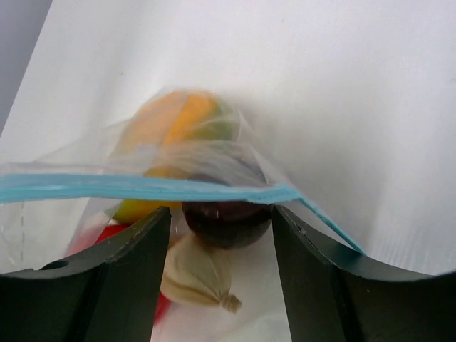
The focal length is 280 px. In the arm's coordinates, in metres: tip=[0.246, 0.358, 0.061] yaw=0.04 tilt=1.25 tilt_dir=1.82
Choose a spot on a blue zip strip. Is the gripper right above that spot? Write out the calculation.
Blue zip strip: at (187, 192)
Going straight down, the gripper lands at: (220, 211)
Error right in the picture ≈ -0.009 m
Error up in the picture ≈ 0.007 m
Picture right, in the arm's axes = (cos(yaw), sin(yaw)) = (cos(0.04), sin(0.04)) = (0.999, 0.040)
Picture up, in the arm's axes = (-sin(yaw), cos(yaw)) = (-0.040, 0.999)
Move = error right · picture right + error up · picture up = -0.009 · (0.999, 0.040) + 0.007 · (-0.040, 0.999) = (-0.009, 0.007) m
New position = tip + move = (0.246, 0.358) + (-0.009, 0.007) = (0.237, 0.365) m
Length of the move = √((-0.009)² + 0.007²) = 0.011 m
Lined up (within 0.02 m)? 0.011 < 0.02, so yes
